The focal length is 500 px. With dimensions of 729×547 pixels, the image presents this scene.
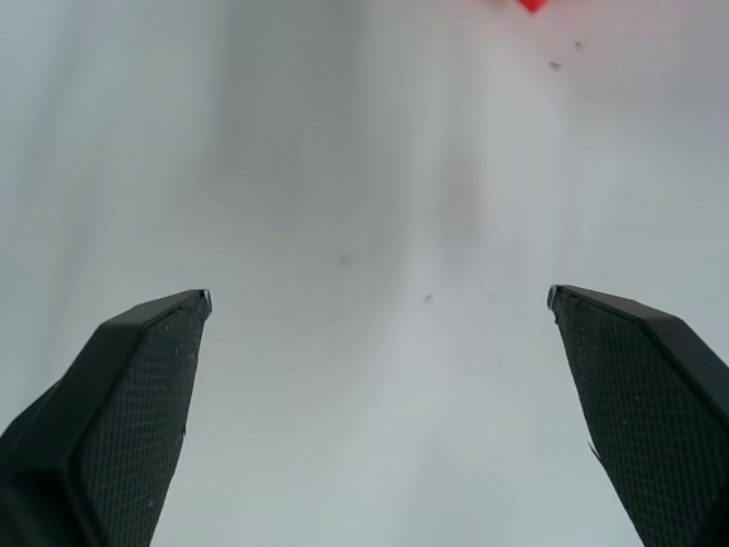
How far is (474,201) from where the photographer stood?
174 mm

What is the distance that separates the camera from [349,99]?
0.587ft

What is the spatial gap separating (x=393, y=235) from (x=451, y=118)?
0.161ft

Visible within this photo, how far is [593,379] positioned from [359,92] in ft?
0.432

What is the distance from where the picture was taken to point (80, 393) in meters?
0.062

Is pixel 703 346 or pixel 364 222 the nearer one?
pixel 703 346

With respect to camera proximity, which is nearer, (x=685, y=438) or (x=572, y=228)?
(x=685, y=438)

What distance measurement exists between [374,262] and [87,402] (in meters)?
0.115

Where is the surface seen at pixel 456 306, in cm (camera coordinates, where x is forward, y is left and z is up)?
(16.5, -3.0, -1.1)

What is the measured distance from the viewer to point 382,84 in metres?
0.181

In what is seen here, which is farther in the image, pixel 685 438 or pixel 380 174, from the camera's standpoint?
pixel 380 174

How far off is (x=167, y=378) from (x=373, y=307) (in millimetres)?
91

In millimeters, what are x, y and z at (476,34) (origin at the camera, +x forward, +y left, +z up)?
(185, -42, 89)

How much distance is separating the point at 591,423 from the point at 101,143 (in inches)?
6.76

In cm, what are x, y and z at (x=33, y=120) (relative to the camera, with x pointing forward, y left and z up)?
(17.2, 11.7, 5.4)

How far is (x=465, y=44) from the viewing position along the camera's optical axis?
0.184 metres

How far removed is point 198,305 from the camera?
0.316 ft

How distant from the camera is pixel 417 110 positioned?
0.589ft

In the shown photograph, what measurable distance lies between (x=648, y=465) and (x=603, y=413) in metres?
0.013

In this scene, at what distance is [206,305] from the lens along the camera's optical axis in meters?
0.100

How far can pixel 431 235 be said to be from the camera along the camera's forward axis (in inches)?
6.74
